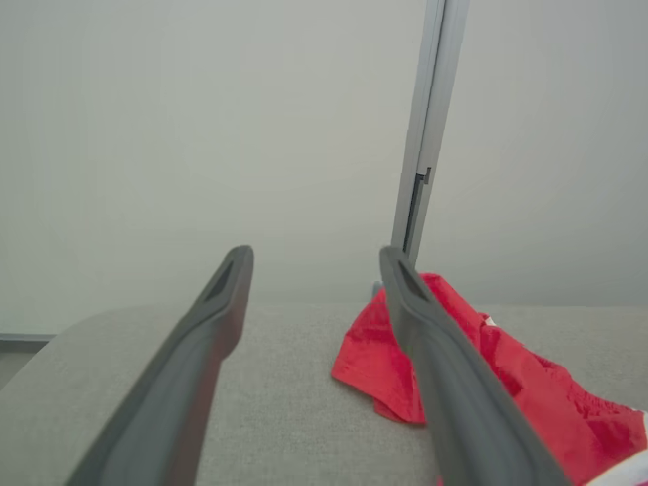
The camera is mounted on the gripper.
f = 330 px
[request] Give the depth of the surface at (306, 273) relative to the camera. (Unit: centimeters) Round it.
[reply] From the lens, the surface at (306, 273) is about 76 centimeters away.
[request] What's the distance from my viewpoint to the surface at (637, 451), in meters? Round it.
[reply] The surface at (637, 451) is at a depth of 0.21 meters.
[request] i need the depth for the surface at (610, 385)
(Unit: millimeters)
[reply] The depth of the surface at (610, 385) is 343 millimeters.
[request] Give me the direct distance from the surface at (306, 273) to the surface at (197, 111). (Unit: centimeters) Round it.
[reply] The surface at (197, 111) lies at a distance from the surface at (306, 273) of about 40 centimeters.
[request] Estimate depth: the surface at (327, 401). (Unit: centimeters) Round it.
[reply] The distance between the lens and the surface at (327, 401) is 32 centimeters.
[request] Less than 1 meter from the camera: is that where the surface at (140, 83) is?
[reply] yes
